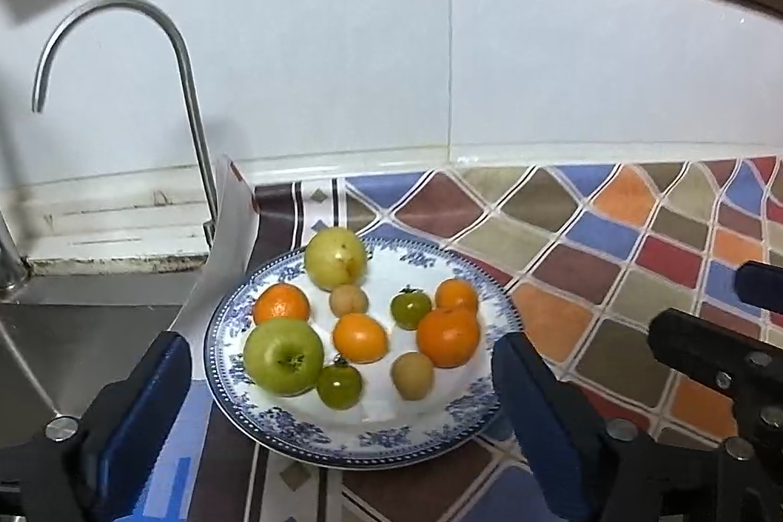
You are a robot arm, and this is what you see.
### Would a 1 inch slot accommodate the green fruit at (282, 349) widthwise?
no

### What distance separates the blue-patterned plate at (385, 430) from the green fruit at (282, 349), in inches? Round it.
3 inches

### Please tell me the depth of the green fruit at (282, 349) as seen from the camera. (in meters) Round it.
0.25 meters

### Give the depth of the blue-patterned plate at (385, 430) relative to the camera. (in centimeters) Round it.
24 centimeters

